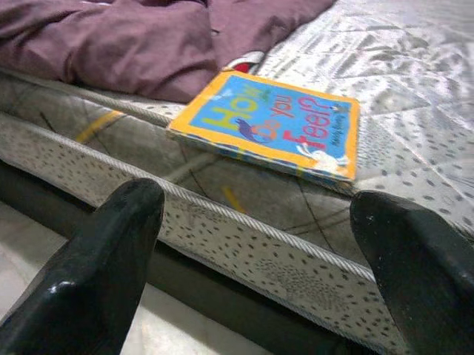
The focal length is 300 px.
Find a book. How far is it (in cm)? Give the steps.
Position in the image: (269, 123)
Opposite edges: (194, 99), (357, 144)
Span in pixels = √((357 - 194)² + (144 - 99)²) = 169 px
Real span ≈ 19.5 cm
Depth = focal length × real span / span in pixels = 300 × 19.5 / 169 = 34.6 cm
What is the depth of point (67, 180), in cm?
50.3
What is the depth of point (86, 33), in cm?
36.7
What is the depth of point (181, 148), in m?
0.337
